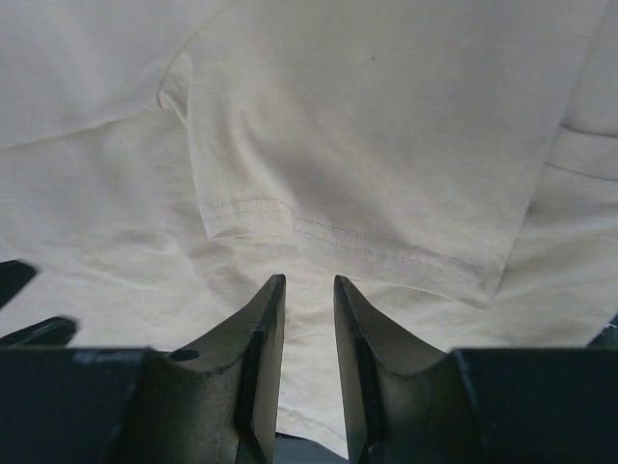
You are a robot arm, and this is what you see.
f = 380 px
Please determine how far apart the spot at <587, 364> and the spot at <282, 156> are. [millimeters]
About 178mm.
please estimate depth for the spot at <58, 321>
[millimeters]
About 170mm.
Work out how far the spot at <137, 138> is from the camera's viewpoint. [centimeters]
The spot at <137, 138> sits about 22.1cm away.
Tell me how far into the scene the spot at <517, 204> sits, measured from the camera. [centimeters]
It's roughly 17.7cm from the lens.
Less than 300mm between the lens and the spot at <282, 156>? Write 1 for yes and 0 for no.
1
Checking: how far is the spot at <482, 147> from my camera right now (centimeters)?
Roughly 17.0cm from the viewpoint.
